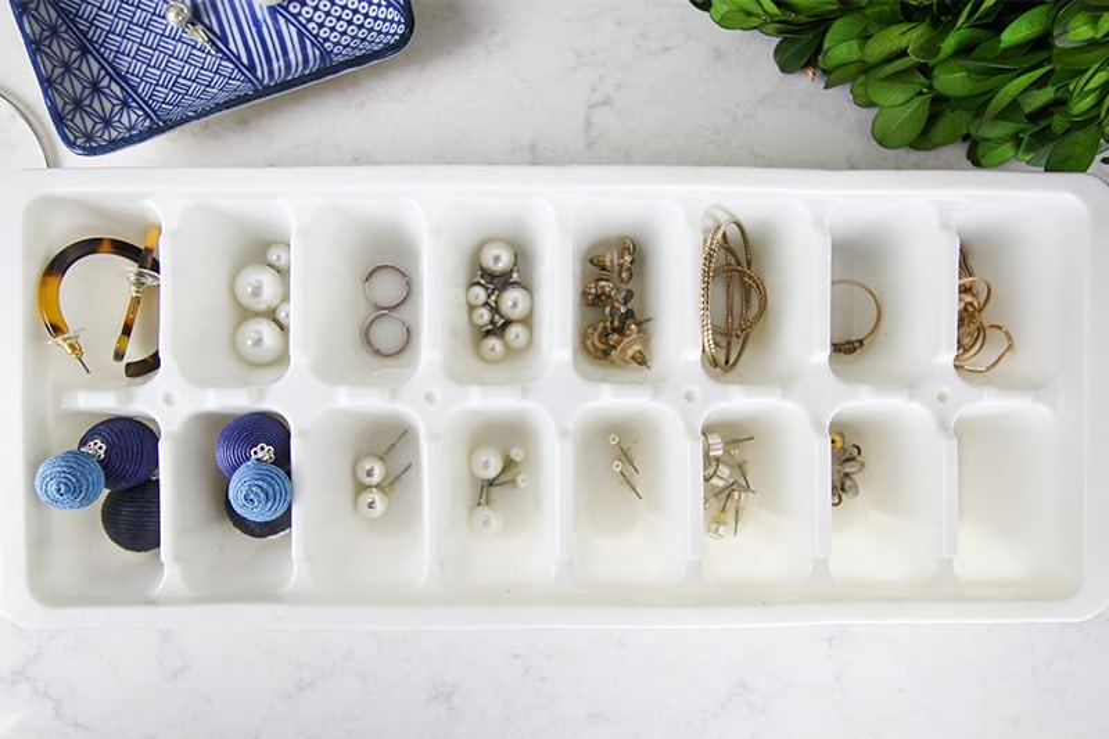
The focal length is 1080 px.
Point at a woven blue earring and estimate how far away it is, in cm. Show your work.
Location: (257, 474)
Edge pixels: (250, 413), (264, 537)
Apparent size = √((264 − 250)² + (537 − 413)²) = 125 px
Real size ≈ 3.2 cm
Depth = focal length × real size / apparent size = 1080 × 3.2 / 125 = 27.6 cm
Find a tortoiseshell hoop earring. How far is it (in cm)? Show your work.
Location: (136, 294)
Edge pixels: (85, 370), (111, 239)
Apparent size = √((111 − 85)² + (370 − 239)²) = 134 px
Real size ≈ 3.4 cm
Depth = focal length × real size / apparent size = 1080 × 3.4 / 134 = 27.4 cm
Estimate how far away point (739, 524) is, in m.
0.306
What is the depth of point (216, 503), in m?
0.296
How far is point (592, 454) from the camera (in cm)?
30.8
